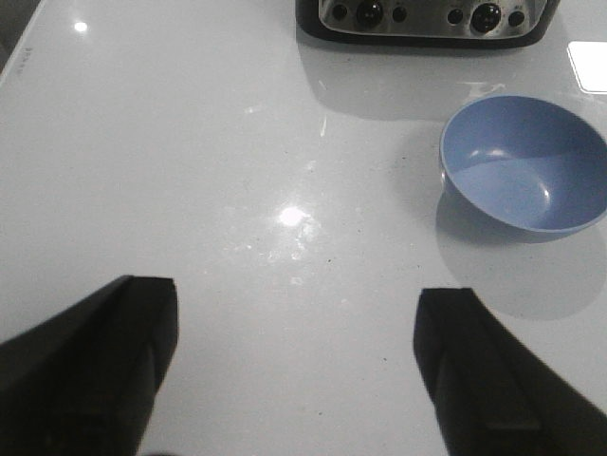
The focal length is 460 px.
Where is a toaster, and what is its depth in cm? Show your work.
Pixel: (405, 23)
Edges: (299, 24), (548, 24)
Span in pixels = 548 - 299 = 249 px
Real span ≈ 25.4 cm
Distance from the camera = focal length · real span / span in pixels = 460 · 25.4 / 249 = 46.9 cm
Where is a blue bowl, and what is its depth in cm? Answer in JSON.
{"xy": [522, 157], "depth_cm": 42.2}
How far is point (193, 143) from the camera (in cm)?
44.6
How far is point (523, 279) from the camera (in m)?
0.370
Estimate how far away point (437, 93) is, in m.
0.479
